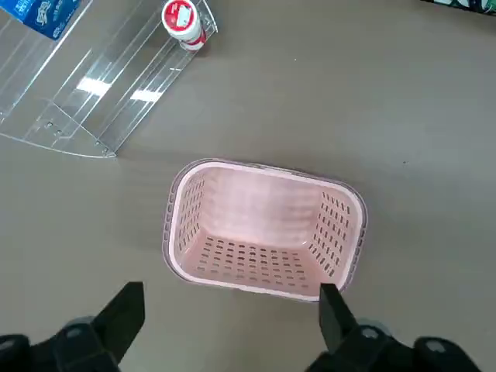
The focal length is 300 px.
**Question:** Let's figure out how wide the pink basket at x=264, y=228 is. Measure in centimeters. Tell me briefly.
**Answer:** The real width of the pink basket at x=264, y=228 is roughly 20.0 cm.

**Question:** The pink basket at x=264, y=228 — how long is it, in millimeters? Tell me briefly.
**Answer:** Taking its longest dimension, the pink basket at x=264, y=228 measures about 299 mm.

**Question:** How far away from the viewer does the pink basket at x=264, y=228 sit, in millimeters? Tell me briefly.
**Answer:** The pink basket at x=264, y=228 sits 627 mm from the camera.

